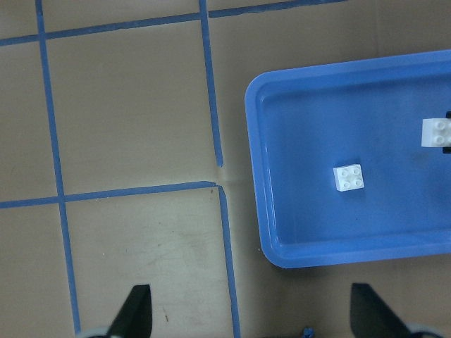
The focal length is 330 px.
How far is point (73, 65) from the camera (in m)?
0.474
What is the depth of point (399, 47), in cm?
44.8
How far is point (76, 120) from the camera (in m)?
0.477
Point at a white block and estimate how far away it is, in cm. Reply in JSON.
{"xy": [348, 176], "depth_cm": 43.7}
